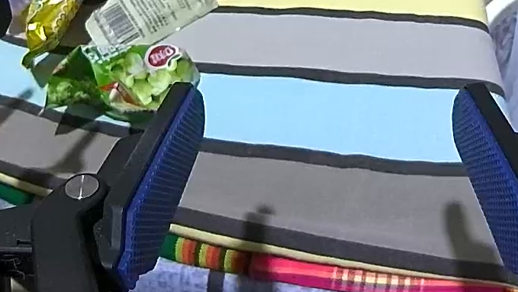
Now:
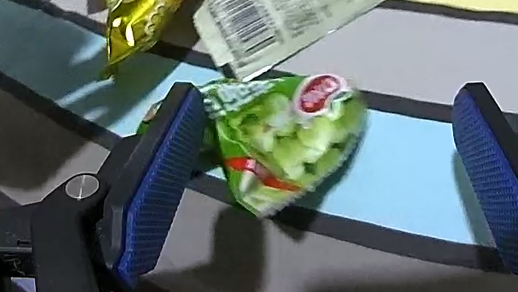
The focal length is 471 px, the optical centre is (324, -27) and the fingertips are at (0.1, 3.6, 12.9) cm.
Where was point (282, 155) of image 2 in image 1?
[138, 90]
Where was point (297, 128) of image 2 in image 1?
[147, 75]
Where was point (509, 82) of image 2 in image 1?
[297, 50]
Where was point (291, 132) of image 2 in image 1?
[144, 77]
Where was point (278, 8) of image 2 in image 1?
[140, 14]
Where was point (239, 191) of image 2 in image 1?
[109, 101]
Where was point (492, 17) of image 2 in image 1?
[292, 12]
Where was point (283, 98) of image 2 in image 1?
[138, 56]
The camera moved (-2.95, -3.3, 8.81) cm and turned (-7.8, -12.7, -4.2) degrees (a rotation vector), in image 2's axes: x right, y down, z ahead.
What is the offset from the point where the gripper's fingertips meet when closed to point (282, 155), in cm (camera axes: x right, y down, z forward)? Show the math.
Same point in image 1: (138, 90)
Lens distortion: noticeable, but triangulation still works here
With the camera's turn undone = (138, 90) rotated by (7.8, 12.7, 4.2) degrees = (248, 10)
Shift in y = 10 − 155 = -145 px
Pixels from centre = 10 − (-27) = 37 px
Depth = (focal length × move down − pixels from centre × move ahead) ÷ shift = (471 × (-3.3) − 37 × 8.81) ÷ (-145) = (-1554.3 − 325.97) ÷ (-145) = -1880.27 ÷ (-145) = 13.0 cm
Right of the camera ≈ -1.2 cm
Down from the camera ≈ 5.3 cm
Offset = (right, down, depth) − fingertips = (-1.2, 5.3, 13.0) − (0.1, 3.6, 12.9) = (-1.3, 1.7, 0.1) cm
If I closed now, would that point be between the fingertips? maybe
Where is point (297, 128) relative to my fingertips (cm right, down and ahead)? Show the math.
Same point in image 1: (147, 75)
Lens distortion: noticeable, but triangulation still works here
With the camera's turn undone = (147, 75) rotated by (7.8, 12.7, 4.2) degrees = (257, -3)
Shift in y = -3 − 128 = -131 px
Pixels from centre = -3 − (-27) = 24 px
Depth = (focal length × move down − pixels from centre × move ahead) ÷ shift = (471 × (-3.3) − 24 × 8.81) ÷ (-131) = (-1554.3 − 211.44) ÷ (-131) = -1765.74 ÷ (-131) = 13.5 cm
Right of the camera ≈ -0.8 cm
Down from the camera ≈ 4.6 cm
Offset = (right, down, depth) − fingertips = (-0.8, 4.6, 13.5) − (0.1, 3.6, 12.9) = (-0.9, 1.0, 0.6) cm
If I closed now, would that point be between the fingertips? maybe
